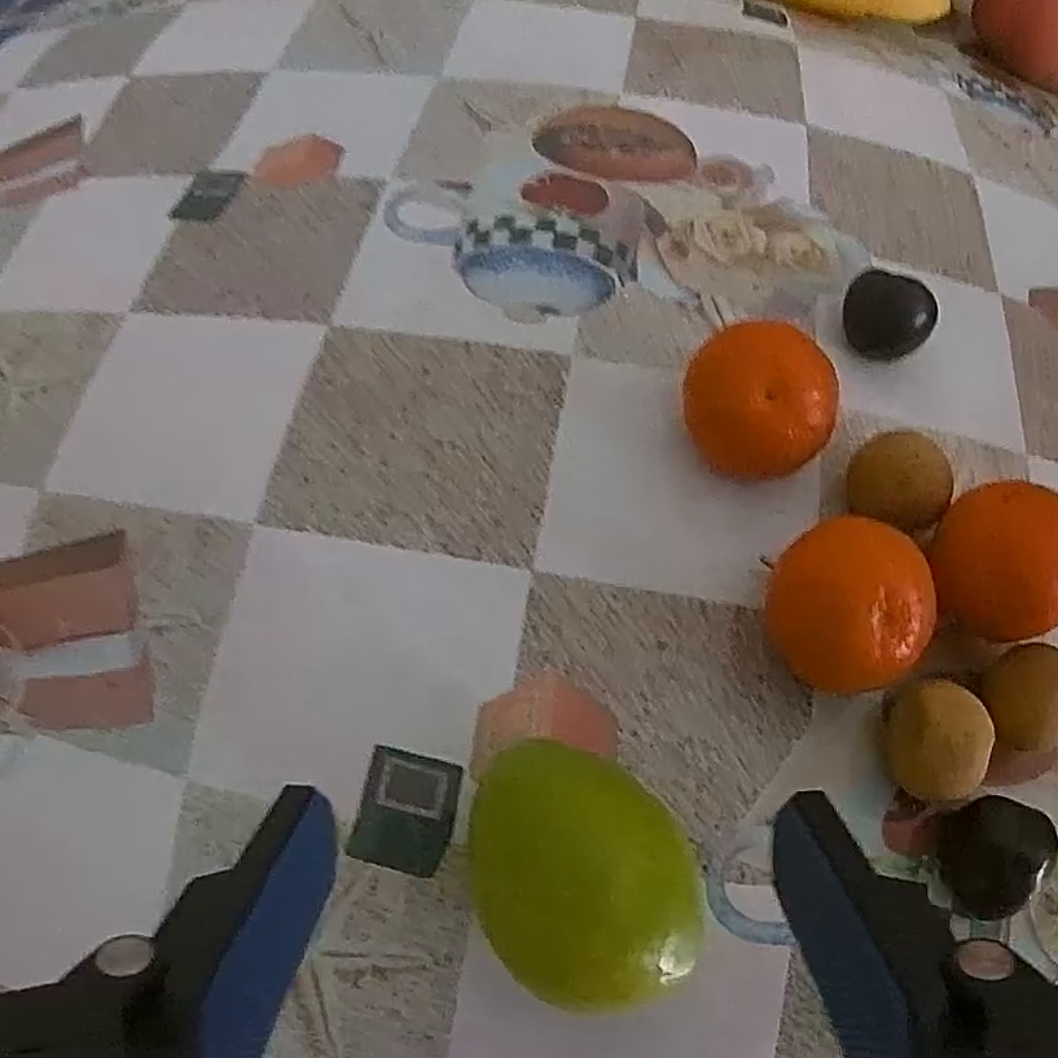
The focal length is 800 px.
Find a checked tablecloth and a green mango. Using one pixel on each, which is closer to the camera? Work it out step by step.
Checked tablecloth: pixel (403, 478), depth ≈ 18.6 cm
Green mango: pixel (591, 873), depth ≈ 12.8 cm
Depths: 12.8 < 18.6
Closer: green mango
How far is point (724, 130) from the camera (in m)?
0.24
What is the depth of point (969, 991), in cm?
6.6
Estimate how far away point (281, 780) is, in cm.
15.8
